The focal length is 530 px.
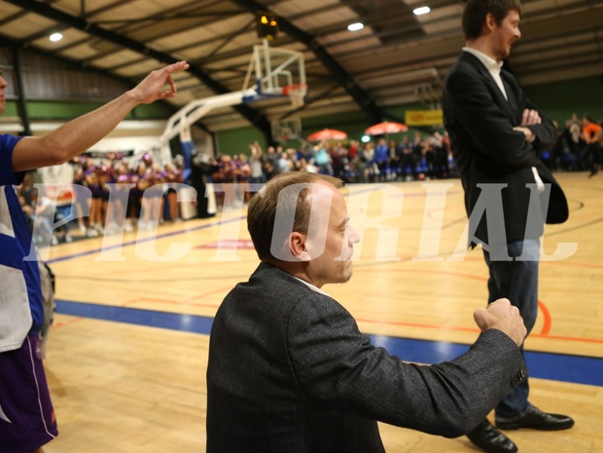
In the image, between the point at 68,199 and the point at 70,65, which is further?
the point at 70,65

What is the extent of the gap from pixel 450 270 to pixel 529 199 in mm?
3903

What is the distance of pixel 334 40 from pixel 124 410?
69.6 feet

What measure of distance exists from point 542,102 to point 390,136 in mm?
7594

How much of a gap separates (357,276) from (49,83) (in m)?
22.7

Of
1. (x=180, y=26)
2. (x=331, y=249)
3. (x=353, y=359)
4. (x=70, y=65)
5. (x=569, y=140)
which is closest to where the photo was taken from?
(x=353, y=359)

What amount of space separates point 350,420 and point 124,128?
28.6m

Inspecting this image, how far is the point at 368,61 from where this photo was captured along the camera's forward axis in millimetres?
23973

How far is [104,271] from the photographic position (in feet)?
28.5

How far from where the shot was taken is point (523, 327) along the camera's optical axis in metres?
1.29

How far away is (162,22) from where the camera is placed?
20.6m

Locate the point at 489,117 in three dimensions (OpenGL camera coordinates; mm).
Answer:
(858, 496, -2403)

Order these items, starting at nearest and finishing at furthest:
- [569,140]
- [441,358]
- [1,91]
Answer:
[1,91], [441,358], [569,140]

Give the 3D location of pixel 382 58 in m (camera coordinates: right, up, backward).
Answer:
(3.63, 7.47, -23.56)

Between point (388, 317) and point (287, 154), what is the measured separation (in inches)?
672

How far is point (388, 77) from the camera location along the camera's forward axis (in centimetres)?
2523

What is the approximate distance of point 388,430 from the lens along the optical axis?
2.97 m

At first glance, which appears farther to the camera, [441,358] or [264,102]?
[264,102]

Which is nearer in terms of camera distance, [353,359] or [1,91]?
[353,359]

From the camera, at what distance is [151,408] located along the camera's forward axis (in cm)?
349

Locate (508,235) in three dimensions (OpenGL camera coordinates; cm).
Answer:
(99, -4, -253)

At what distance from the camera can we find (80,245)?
1236 centimetres

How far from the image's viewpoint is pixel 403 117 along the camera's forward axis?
2734cm
